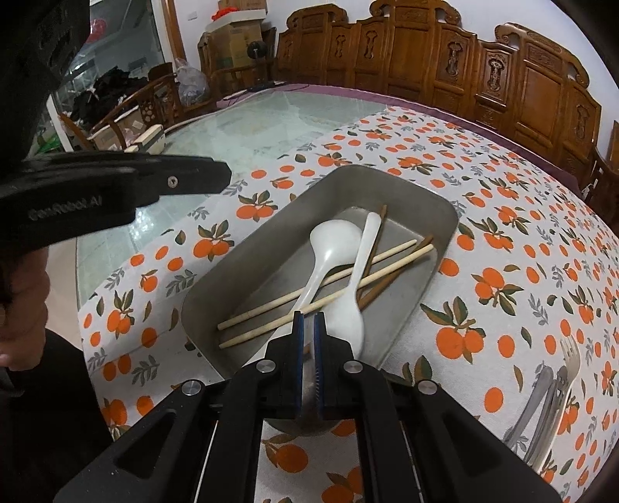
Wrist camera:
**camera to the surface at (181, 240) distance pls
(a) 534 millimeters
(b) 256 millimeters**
(b)

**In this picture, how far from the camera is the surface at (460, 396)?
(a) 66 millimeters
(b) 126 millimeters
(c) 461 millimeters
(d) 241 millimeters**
(b)

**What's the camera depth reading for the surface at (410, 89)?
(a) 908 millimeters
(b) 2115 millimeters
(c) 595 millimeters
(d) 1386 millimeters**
(a)

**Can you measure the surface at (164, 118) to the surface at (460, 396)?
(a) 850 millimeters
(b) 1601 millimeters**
(b)

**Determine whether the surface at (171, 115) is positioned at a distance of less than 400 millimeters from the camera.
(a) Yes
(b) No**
(b)

